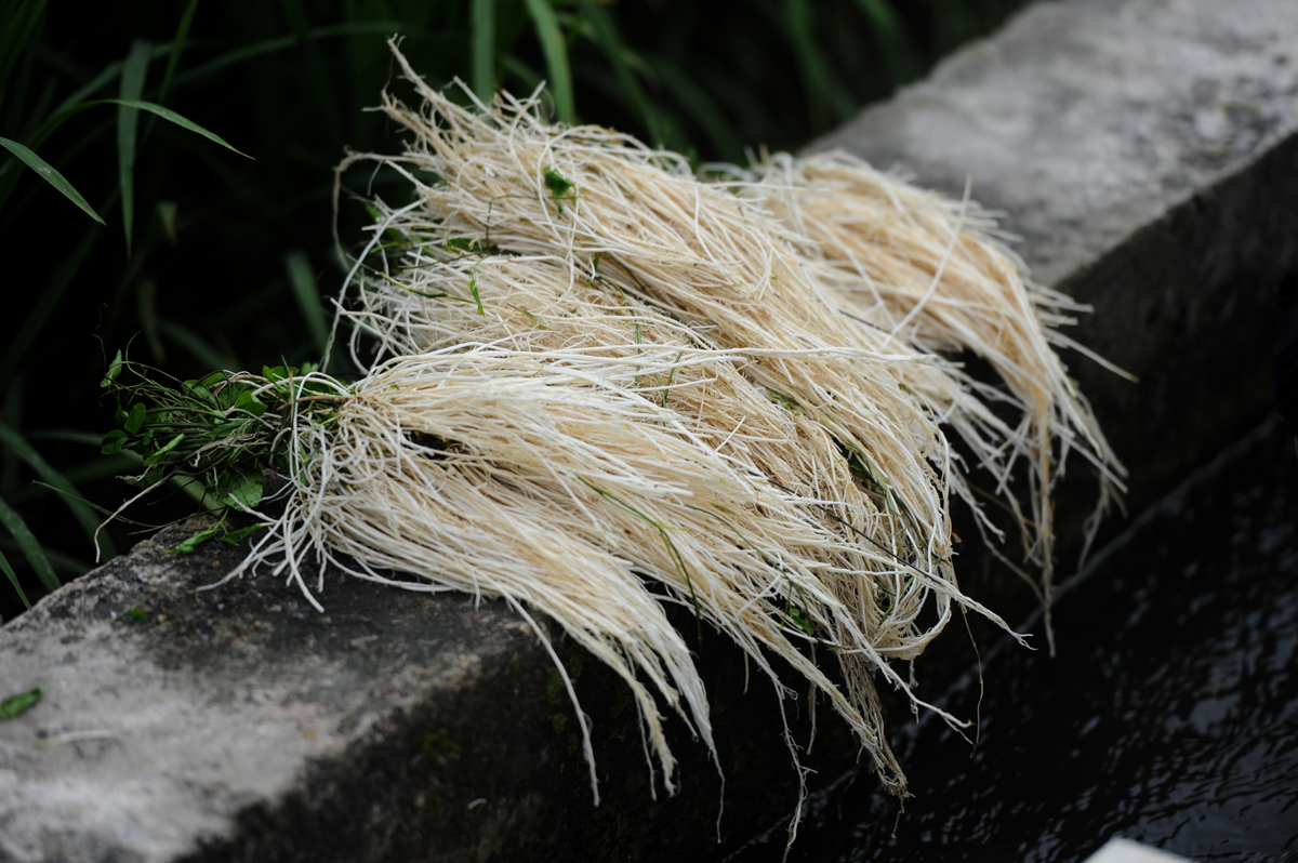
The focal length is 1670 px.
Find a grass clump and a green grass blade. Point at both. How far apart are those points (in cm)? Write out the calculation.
Grass clump: pixel (656, 405), depth: about 73.6 cm
Green grass blade: pixel (130, 128), depth: about 89.5 cm
Difference across the image: about 32.0 cm
Depth difference = 89.5 - 73.6 = 15.9 cm
Distance = sqrt(difference across the image^2 + depth difference^2) = sqrt(32.0^2 + 15.9^2) = 35.7 cm
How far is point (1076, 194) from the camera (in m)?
1.07
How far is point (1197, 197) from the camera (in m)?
1.07
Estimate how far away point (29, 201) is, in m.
1.03
